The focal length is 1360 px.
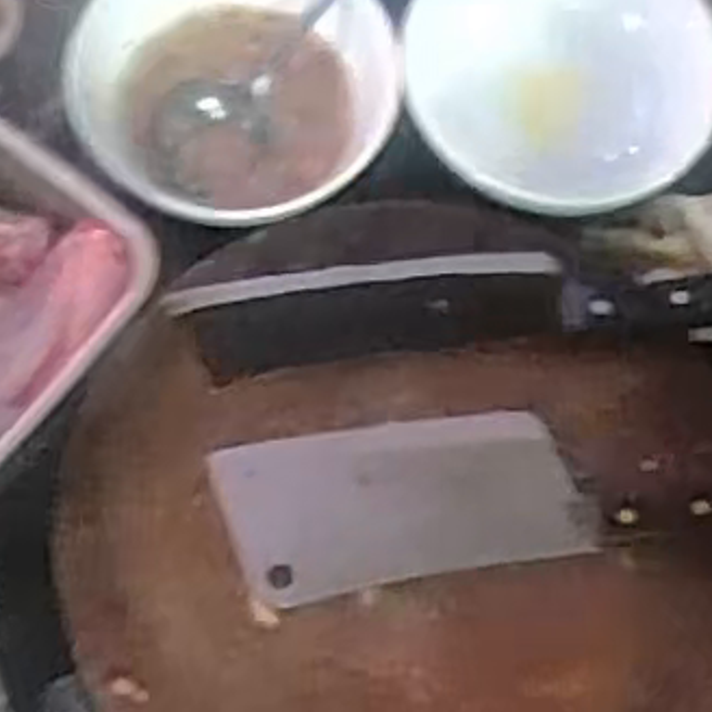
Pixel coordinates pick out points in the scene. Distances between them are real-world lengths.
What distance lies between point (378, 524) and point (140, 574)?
11.5 cm

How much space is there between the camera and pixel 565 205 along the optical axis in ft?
2.31

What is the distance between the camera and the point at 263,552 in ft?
2.13

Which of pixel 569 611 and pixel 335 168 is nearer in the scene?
pixel 569 611

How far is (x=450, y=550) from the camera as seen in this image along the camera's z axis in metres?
0.66

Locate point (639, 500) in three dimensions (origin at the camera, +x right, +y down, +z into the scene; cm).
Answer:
(13.7, 6.9, 65.7)

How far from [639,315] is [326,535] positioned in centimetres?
18.7

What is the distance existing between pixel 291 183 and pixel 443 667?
26.3 centimetres

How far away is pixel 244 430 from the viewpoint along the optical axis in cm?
65.4

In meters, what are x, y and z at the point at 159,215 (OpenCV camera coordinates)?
(-0.100, -0.071, 0.692)

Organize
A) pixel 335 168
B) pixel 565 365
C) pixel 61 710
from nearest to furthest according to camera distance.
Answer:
pixel 61 710
pixel 565 365
pixel 335 168

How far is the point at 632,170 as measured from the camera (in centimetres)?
70.3

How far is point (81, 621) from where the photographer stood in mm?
618

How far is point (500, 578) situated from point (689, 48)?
0.30 metres

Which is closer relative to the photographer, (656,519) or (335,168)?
(656,519)

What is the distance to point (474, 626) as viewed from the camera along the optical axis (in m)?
0.65

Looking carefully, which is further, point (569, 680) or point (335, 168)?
point (335, 168)

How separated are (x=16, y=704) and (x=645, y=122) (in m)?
0.42

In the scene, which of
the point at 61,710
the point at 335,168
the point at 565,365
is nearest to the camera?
the point at 61,710

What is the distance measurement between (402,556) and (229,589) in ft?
0.28

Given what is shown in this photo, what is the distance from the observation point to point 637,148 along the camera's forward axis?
0.70 m

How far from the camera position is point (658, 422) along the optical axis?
0.67 metres

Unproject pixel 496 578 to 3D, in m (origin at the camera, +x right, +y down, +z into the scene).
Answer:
(0.067, 0.106, 0.654)
